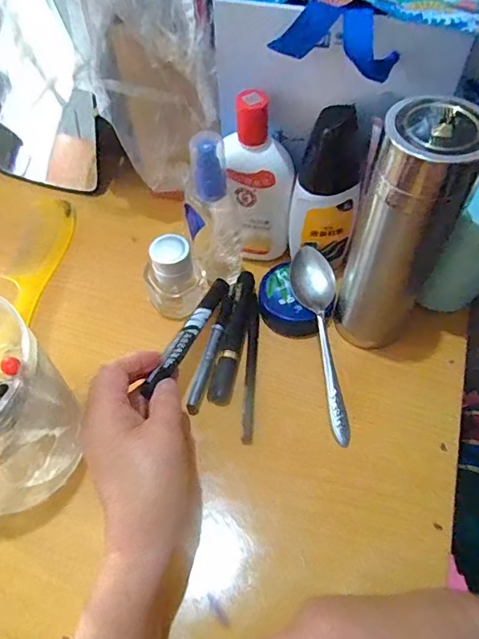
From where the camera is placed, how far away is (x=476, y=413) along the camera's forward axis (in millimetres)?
636

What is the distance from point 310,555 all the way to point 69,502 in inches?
7.13

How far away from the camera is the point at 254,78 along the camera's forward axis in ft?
1.178

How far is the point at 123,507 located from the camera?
256mm

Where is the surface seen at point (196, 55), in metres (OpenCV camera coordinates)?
(-0.031, -0.188, 0.354)

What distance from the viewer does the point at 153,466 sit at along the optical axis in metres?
0.269

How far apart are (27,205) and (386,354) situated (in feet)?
1.312

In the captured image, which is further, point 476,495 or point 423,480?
point 476,495

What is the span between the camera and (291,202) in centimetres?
39.8

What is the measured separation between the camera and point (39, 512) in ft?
1.067

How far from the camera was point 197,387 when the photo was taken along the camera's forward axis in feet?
1.217

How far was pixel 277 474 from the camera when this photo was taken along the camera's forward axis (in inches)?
13.33

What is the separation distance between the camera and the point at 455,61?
1.036 feet

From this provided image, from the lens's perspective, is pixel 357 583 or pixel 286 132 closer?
pixel 357 583

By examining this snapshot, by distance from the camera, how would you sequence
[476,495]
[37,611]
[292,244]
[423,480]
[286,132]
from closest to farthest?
[37,611]
[423,480]
[286,132]
[292,244]
[476,495]

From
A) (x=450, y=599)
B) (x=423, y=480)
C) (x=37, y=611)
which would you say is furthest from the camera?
(x=423, y=480)

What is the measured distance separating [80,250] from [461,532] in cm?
57.5

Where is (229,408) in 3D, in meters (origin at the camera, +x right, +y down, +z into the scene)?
(-0.008, 0.074, 0.367)

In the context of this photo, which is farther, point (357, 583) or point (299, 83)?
point (299, 83)

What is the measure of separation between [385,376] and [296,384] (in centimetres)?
7.8

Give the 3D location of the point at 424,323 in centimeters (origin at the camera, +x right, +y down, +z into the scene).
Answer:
(16.7, 0.5, 41.0)

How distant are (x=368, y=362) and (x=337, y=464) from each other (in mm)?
98

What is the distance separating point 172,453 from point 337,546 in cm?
14.2
